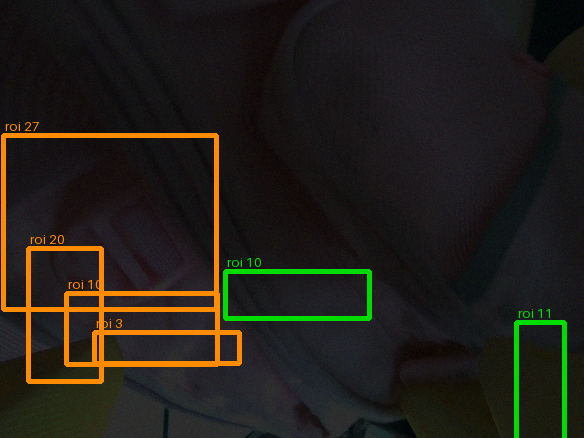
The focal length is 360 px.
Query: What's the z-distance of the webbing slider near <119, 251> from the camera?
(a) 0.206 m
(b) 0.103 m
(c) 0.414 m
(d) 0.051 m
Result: (b)
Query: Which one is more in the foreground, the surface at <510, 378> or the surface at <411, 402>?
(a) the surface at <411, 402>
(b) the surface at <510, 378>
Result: (b)
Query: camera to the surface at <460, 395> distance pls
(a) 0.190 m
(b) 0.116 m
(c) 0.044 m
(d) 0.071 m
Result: (b)
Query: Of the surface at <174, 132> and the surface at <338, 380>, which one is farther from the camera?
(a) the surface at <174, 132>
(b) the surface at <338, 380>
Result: (b)
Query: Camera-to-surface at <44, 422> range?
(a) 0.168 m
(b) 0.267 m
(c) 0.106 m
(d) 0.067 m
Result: (d)
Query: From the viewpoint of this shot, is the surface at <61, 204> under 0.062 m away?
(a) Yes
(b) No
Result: (b)
